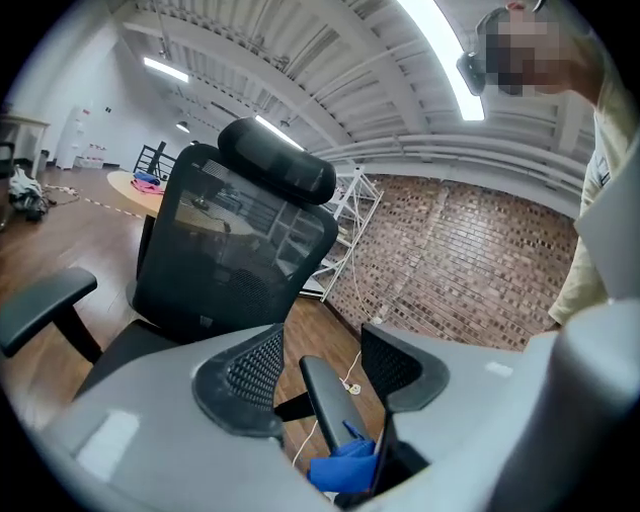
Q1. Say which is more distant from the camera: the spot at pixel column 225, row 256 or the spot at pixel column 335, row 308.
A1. the spot at pixel column 335, row 308

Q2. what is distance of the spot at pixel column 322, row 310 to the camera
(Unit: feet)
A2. 7.0 feet

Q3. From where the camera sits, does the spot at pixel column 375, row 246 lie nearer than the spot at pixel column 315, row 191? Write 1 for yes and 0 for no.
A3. 0

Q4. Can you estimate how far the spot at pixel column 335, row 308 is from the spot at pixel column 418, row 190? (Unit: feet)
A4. 6.6 feet

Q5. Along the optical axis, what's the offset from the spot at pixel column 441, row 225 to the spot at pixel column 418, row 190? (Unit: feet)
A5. 1.0 feet

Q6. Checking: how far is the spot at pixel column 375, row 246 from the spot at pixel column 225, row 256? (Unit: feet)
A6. 6.3 feet

